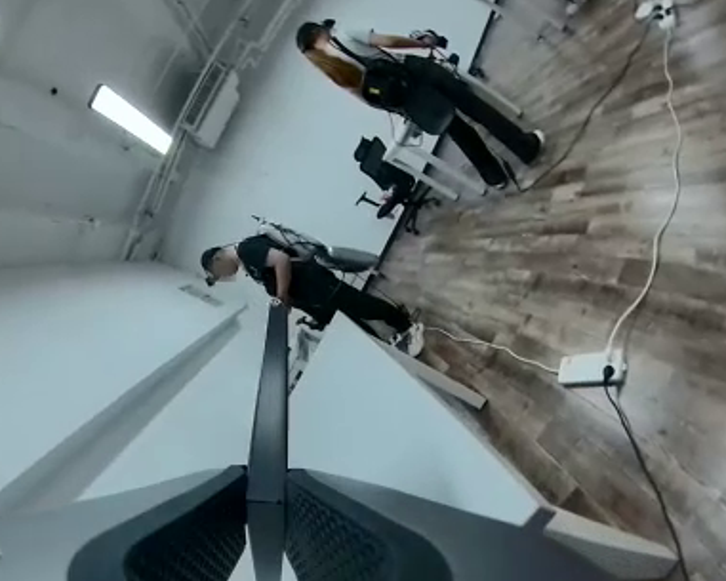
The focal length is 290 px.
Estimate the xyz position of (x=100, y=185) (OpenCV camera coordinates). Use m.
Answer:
(-2.880, -1.371, 2.370)

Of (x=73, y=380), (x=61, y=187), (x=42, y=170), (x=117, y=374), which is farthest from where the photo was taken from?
(x=61, y=187)

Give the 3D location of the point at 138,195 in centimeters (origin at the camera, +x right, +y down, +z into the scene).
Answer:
(-287.4, -141.5, 303.5)

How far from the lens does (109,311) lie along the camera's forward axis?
1.697m

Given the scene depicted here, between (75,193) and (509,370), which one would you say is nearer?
(509,370)

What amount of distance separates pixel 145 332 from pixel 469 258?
7.401 ft

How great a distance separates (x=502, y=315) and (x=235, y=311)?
3.291m

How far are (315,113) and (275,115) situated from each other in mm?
530

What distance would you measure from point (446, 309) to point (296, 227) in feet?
8.841

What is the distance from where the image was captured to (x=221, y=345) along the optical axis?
2608 millimetres

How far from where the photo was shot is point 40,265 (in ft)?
5.243

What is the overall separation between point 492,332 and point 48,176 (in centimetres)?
355.0

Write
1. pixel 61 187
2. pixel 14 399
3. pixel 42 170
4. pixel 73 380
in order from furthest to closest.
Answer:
pixel 61 187 → pixel 42 170 → pixel 73 380 → pixel 14 399

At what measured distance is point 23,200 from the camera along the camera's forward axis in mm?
1366

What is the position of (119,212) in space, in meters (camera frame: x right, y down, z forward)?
(-3.065, -1.171, 2.864)

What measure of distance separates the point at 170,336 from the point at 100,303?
26.92 inches

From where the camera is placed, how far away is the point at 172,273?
326.0 cm

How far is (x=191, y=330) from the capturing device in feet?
7.558

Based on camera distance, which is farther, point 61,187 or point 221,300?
point 221,300

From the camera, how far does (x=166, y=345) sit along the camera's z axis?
1.785 m

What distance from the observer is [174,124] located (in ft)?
9.180

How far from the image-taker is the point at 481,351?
1.176 m

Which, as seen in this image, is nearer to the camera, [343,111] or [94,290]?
[94,290]
